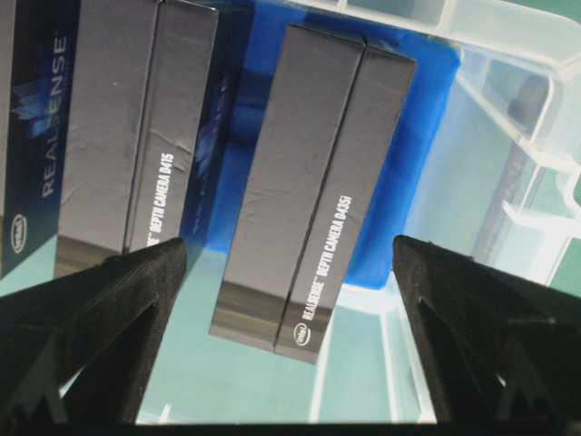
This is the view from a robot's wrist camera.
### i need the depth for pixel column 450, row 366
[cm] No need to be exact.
12 centimeters

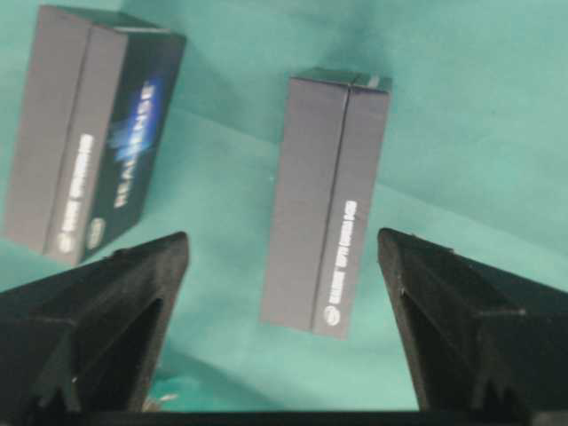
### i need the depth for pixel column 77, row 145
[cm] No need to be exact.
32 centimeters

